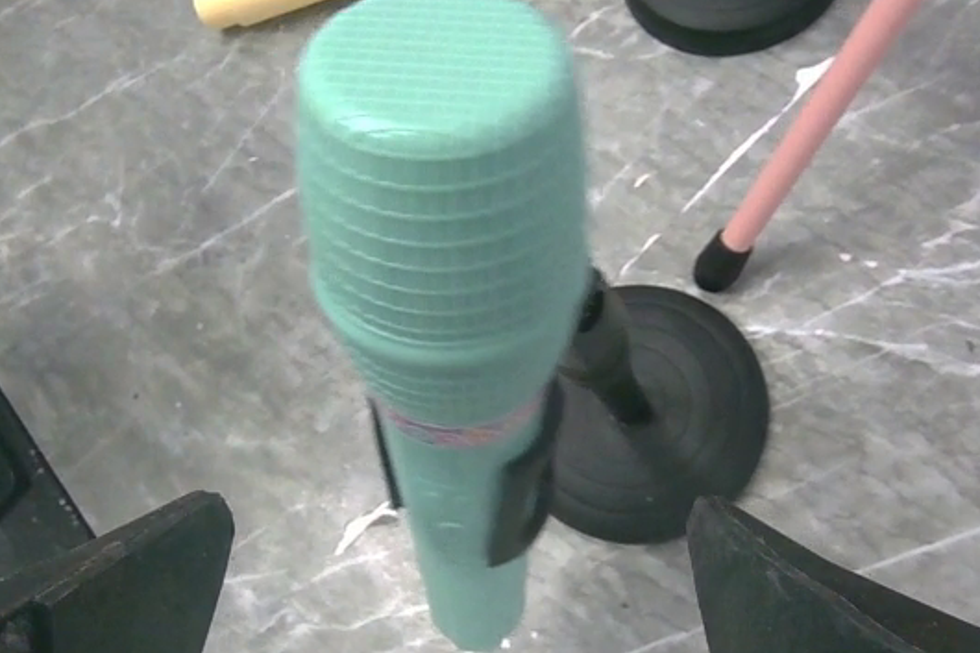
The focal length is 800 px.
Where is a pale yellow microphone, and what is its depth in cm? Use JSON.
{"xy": [232, 10], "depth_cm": 45.1}
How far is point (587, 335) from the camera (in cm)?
19.3
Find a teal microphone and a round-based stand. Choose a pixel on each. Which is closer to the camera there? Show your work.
Teal microphone: pixel (439, 139), depth: about 9.4 cm
Round-based stand: pixel (635, 472), depth: about 34.0 cm
Depths: 9.4 < 34.0
Closer to the camera: teal microphone
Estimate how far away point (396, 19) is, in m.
0.107
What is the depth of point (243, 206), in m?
0.446
